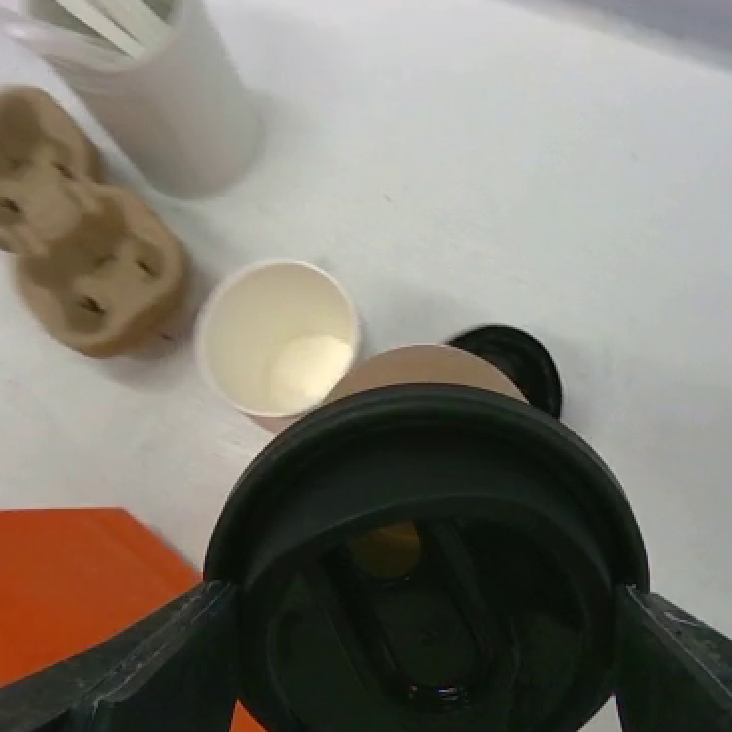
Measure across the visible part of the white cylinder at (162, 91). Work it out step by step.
Real size ≈ 9.9 cm
Edge pixels: (111, 135), (221, 42)
Size in the image = √((221 - 111)² + (135 - 42)²) = 144 px
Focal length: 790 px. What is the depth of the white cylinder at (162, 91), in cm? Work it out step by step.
Depth = focal length × real size / size in the image = 790 × 9.9 / 144 = 54.3 cm
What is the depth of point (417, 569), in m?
0.15
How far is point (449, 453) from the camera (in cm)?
13.7
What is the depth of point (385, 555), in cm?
15.0
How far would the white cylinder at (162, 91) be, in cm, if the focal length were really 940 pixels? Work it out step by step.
Depth = focal length × real size / size in the image = 940 × 9.9 / 144 = 64.6 cm
